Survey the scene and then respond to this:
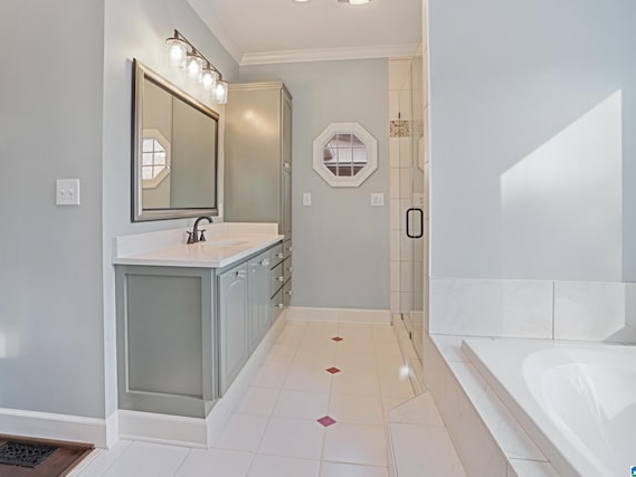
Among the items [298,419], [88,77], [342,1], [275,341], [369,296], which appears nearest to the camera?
[88,77]

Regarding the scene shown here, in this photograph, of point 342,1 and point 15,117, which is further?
point 342,1

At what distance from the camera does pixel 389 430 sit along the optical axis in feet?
4.84

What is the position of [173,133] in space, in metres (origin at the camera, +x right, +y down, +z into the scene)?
(-0.89, -0.65, 2.26)

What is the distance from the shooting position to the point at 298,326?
11.2 ft

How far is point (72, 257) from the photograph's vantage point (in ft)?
5.37

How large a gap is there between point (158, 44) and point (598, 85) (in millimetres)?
2180

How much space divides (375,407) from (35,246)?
1.87 meters

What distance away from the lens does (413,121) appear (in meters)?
2.62

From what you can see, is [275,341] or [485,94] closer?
[485,94]

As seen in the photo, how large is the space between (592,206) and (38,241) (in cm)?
246

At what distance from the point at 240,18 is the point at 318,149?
124 cm

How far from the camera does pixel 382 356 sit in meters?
2.76

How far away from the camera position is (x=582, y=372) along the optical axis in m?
1.35

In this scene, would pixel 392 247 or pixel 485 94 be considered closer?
pixel 485 94

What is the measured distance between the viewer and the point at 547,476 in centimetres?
83

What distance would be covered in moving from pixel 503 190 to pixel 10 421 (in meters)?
2.49

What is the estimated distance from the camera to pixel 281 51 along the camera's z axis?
11.3ft

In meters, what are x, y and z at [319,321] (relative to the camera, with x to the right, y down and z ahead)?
(0.01, 0.79, 3.58)

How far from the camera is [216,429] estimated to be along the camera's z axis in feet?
5.74

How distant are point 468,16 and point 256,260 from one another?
5.50ft

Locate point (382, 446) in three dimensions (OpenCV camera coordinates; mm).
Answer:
(291, 941, 1706)

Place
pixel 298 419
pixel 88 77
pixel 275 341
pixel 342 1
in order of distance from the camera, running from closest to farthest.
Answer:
pixel 88 77
pixel 298 419
pixel 342 1
pixel 275 341
